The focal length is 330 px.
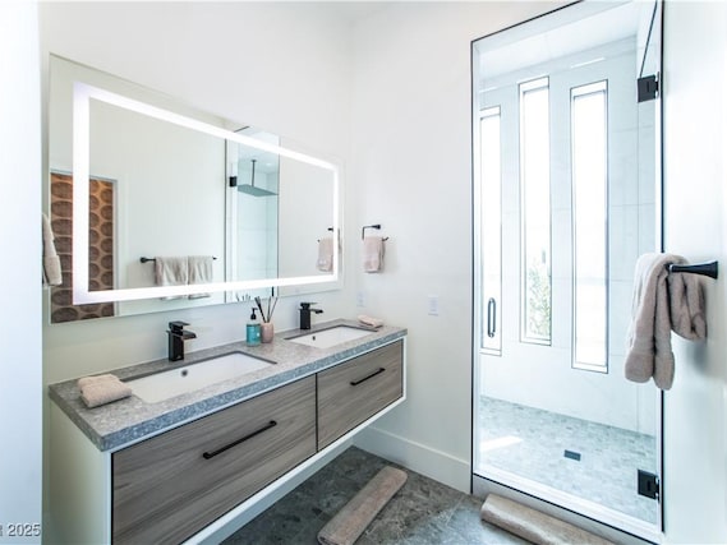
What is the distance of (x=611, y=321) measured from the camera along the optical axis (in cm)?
251

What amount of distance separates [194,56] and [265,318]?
1329 millimetres

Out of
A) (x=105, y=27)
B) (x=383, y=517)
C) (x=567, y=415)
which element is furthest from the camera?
(x=567, y=415)

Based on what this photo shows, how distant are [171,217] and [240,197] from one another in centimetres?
38

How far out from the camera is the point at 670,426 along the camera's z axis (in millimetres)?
1234

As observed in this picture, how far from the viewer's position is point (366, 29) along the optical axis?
7.69 feet

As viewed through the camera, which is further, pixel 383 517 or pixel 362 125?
pixel 362 125

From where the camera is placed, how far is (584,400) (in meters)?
2.61

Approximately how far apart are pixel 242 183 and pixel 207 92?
44cm

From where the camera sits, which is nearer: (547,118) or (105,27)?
(105,27)

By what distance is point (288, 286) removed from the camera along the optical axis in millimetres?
2046

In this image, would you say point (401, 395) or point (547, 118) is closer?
point (401, 395)

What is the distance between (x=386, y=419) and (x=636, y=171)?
8.66 ft

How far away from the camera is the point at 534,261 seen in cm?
288

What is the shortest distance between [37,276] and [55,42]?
0.92 meters

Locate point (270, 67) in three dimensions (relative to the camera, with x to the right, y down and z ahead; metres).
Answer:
(-0.53, -1.18, 1.90)

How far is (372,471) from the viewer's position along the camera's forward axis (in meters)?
2.13

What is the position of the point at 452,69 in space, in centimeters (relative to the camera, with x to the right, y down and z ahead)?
(55, -123, 195)

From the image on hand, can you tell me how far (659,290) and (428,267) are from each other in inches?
50.8

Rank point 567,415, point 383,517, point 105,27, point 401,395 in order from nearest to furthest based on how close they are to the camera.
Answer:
point 105,27, point 383,517, point 401,395, point 567,415

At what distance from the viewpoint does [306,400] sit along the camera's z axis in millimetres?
1406

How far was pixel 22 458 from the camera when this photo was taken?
778mm

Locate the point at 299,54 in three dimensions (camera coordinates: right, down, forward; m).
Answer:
(-0.40, -1.37, 2.07)
